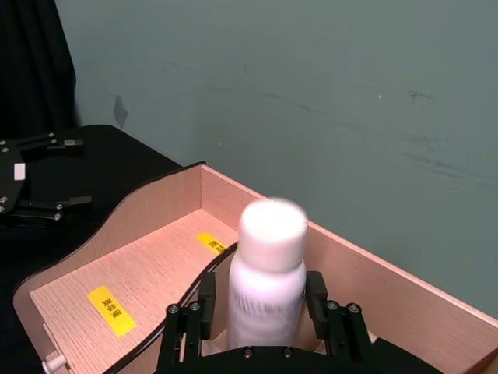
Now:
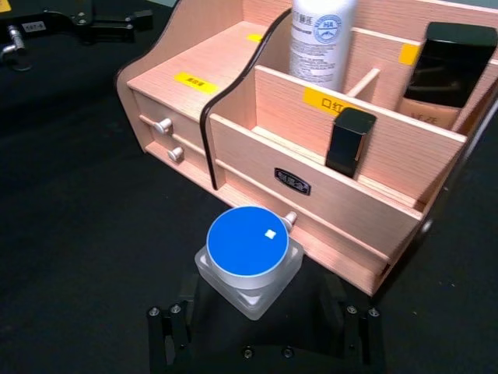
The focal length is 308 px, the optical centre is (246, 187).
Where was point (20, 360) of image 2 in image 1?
out of view
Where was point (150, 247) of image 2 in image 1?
out of view
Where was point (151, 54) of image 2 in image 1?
[72, 258]
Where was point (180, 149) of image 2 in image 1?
out of view
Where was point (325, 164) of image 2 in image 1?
out of view
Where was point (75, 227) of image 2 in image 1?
out of view
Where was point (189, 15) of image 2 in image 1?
[131, 213]
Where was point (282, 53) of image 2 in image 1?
[221, 292]
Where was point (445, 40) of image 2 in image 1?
out of view
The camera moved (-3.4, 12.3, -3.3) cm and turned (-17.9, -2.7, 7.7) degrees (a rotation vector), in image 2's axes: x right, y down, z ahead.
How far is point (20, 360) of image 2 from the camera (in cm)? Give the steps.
Same point in image 1: out of view, so can't triangulate
Estimated depth ≈ 21.1 cm
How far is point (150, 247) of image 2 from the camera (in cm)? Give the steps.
Same point in image 1: out of view, so can't triangulate
Estimated depth ≈ 26.3 cm
